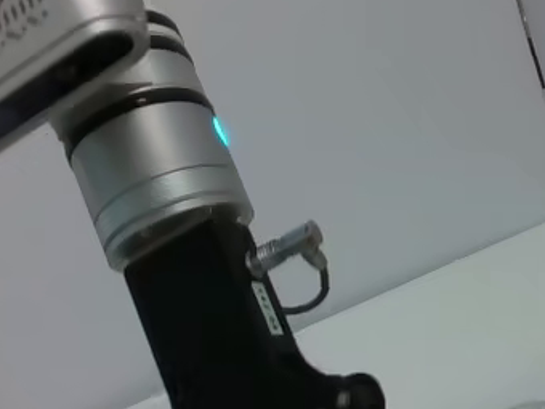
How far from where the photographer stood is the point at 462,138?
0.918m

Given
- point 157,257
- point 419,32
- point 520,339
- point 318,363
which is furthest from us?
point 419,32

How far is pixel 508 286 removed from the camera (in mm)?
809

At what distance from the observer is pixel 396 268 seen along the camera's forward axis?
921 millimetres

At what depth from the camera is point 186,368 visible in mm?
336

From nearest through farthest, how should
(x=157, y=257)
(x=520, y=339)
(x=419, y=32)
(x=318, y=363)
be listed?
(x=157, y=257)
(x=520, y=339)
(x=318, y=363)
(x=419, y=32)

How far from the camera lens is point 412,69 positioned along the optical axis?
898 millimetres

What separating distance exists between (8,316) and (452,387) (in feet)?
1.298

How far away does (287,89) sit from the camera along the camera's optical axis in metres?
0.874

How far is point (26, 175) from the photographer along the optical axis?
2.737ft

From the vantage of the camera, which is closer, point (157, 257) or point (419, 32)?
point (157, 257)

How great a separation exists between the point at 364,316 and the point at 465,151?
19.2 centimetres

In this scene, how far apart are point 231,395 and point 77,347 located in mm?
559

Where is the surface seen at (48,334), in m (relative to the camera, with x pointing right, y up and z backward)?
(-0.190, -0.112, -0.855)

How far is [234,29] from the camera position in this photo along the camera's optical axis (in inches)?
33.73

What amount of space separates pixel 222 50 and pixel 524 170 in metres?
0.318

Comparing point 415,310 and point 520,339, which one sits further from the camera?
point 415,310

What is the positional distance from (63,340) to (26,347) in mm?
30

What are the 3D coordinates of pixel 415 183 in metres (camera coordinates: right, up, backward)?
(0.136, 0.020, -0.914)

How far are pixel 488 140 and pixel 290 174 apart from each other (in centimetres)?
19.8

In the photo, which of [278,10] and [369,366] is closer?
[369,366]

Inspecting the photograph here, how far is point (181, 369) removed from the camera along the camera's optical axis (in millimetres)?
336

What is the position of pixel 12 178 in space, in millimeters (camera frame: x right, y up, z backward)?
(-213, 21, -832)
